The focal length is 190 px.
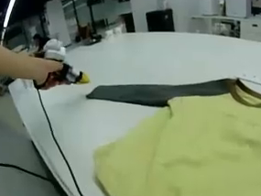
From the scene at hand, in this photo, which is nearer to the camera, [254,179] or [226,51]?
[254,179]

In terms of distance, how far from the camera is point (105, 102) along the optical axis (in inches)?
23.41

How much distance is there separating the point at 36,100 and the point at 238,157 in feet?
2.751

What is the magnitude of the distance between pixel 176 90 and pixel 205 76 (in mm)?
138

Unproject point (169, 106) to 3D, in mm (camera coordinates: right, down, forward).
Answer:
(94, 20, 458)

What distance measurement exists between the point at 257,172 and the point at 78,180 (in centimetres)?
32.0

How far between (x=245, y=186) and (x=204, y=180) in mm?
65

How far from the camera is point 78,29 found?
6117 millimetres

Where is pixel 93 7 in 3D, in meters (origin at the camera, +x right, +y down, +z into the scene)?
(-1.374, -3.046, 5.968)

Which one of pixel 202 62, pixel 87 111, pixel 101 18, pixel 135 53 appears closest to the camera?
pixel 87 111

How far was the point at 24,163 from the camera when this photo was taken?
0.375 metres

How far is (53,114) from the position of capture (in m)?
0.632

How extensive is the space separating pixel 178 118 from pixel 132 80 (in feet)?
1.004

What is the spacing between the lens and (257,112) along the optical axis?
0.368 meters

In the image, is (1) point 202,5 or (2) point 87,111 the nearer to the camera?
(2) point 87,111

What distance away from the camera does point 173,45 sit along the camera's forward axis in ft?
3.390

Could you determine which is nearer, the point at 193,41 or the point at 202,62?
the point at 202,62

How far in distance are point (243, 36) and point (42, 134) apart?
2445 millimetres

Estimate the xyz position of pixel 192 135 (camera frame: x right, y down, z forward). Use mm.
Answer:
(120, 73, 356)

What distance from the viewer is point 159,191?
0.264 m

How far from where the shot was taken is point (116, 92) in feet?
2.057

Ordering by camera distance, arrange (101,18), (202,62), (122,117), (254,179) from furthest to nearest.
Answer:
(101,18)
(202,62)
(122,117)
(254,179)

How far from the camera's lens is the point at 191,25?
2978 mm
